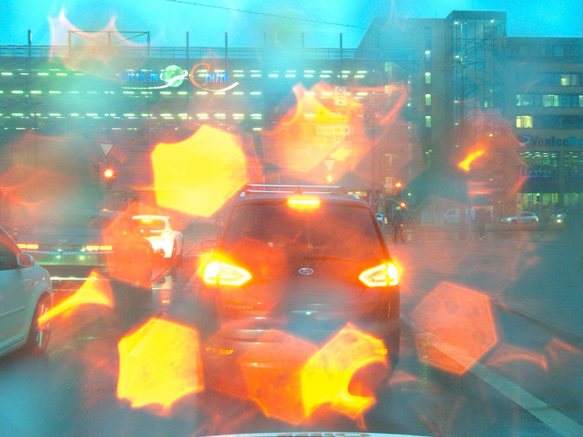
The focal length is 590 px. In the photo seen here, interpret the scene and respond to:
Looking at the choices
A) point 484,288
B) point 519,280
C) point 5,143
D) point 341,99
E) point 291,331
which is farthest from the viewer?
point 5,143

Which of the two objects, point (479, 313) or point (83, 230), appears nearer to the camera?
point (479, 313)

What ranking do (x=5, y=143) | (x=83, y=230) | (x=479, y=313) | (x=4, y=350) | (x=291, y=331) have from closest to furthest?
(x=291, y=331) → (x=4, y=350) → (x=479, y=313) → (x=83, y=230) → (x=5, y=143)

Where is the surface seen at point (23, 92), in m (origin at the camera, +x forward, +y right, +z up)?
(79.74, -36.37, 16.32)

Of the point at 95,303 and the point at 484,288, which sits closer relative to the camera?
the point at 95,303

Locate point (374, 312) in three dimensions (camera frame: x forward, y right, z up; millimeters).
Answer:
(4699, 663, -713)

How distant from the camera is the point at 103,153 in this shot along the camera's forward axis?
83.5 feet

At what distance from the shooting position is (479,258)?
17889mm

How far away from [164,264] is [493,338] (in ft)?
38.9

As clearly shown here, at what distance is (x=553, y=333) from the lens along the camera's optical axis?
8.01 meters

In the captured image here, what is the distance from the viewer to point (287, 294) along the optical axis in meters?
4.62

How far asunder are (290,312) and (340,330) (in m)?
0.41

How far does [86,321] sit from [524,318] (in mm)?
6859

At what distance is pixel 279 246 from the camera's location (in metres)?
4.73

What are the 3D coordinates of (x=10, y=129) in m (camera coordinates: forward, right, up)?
(79.82, -38.18, 11.56)

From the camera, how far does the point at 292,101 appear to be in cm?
2700

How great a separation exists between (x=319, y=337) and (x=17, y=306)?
301cm

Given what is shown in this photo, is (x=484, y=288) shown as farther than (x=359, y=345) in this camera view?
Yes

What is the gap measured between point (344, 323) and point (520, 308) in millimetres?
5795

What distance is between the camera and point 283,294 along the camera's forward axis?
4614 millimetres

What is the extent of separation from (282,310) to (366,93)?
2326 cm

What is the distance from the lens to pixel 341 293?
4740 mm

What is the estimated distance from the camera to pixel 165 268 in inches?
698
